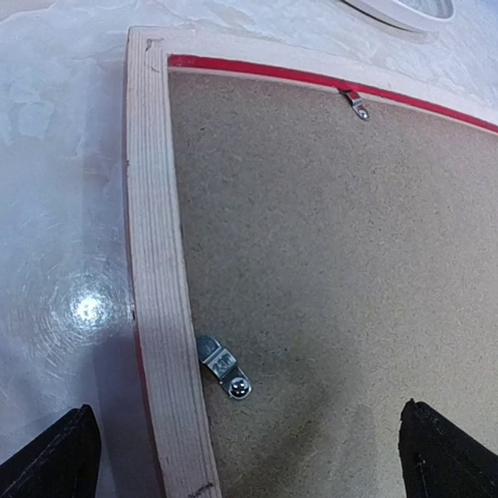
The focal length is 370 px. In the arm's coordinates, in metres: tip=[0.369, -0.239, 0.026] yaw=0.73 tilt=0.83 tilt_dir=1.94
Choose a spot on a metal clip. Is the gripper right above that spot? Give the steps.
Metal clip: at (215, 357)
Going straight down, the gripper lands at: (235, 425)
Gap right in the image ~ -0.007 m
Gap up in the image ~ 0.022 m
Image right, in the arm's axes = (cos(yaw), sin(yaw)) = (cos(0.73), sin(0.73)) = (0.745, 0.667)
Image up, in the arm's axes = (-sin(yaw), cos(yaw)) = (-0.667, 0.745)
Move = gap right * image right + gap up * image up = -0.007 * (0.745, 0.667) + 0.022 * (-0.667, 0.745) = (-0.020, 0.012) m
Goal = tip + move = (0.369, -0.239) + (-0.020, 0.012) = (0.349, -0.227) m
Length of the move = sqrt((-0.020)**2 + 0.012**2) = 0.023 m
Lined up (within 0.02 m)? 0.023 >= 0.02, so no
